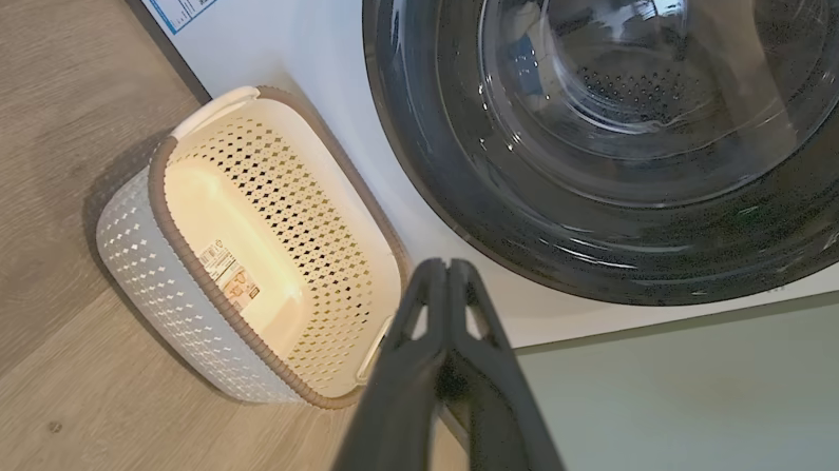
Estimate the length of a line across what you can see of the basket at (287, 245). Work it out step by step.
Real span ≈ 24.2 cm
Endpoints: (169, 342), (363, 184)
Span in pixels = √((363 − 169)² + (342 − 184)²) = 250 px
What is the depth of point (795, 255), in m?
0.42
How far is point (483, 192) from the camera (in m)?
0.49
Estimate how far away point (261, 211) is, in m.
0.60
